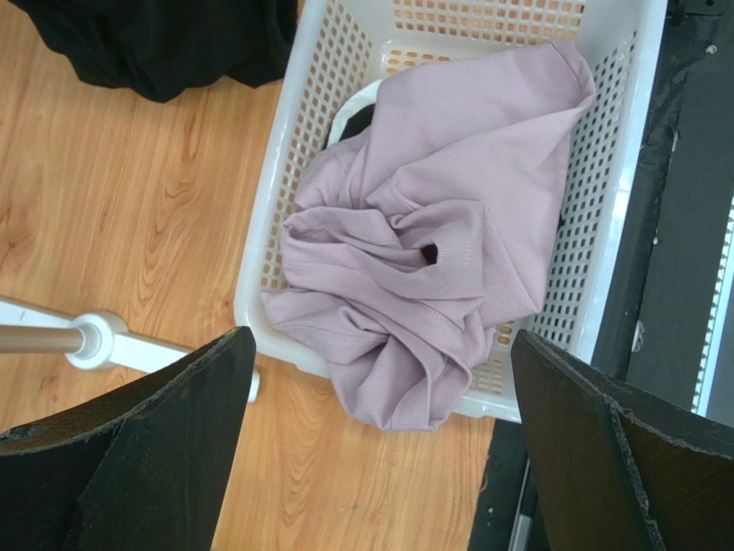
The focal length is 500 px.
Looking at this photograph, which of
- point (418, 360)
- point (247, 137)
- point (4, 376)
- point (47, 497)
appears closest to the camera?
point (47, 497)

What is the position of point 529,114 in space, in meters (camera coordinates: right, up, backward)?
(0.133, 0.131, -0.400)

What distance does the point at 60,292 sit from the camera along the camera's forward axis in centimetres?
54.9

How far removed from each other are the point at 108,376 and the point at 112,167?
225 millimetres

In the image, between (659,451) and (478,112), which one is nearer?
(659,451)

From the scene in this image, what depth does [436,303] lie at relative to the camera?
341 millimetres

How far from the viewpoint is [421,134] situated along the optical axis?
1.254 ft

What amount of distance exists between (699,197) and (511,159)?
188 mm

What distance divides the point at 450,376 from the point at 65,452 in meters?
0.303

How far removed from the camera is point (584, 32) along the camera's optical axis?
0.401m

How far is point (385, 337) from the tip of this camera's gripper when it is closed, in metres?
0.214

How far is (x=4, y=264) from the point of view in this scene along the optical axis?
1.863 feet

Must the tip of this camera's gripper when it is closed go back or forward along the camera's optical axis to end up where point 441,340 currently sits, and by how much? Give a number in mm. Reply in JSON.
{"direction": "forward", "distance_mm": 190}

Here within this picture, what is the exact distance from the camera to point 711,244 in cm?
41.2

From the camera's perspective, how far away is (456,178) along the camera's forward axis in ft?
1.173

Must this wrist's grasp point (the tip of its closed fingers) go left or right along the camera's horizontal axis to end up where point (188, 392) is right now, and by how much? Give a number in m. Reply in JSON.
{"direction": "left", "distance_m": 0.041}

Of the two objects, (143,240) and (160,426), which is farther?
(143,240)

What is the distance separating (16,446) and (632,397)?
100 millimetres

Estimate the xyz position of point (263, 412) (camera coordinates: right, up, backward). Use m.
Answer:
(-0.101, -0.135, -0.489)

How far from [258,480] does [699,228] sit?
466 millimetres

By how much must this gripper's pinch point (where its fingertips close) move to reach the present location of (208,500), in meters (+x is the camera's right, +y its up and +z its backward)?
(-0.041, -0.031, 0.036)

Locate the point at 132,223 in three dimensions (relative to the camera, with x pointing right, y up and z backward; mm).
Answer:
(-249, 55, -537)

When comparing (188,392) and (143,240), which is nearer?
(188,392)

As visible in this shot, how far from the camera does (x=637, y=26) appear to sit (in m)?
0.354

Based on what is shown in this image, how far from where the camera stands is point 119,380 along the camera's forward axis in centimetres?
52.5

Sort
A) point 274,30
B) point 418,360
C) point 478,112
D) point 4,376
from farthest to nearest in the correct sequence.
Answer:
point 4,376 → point 274,30 → point 478,112 → point 418,360

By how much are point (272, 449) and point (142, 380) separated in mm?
412
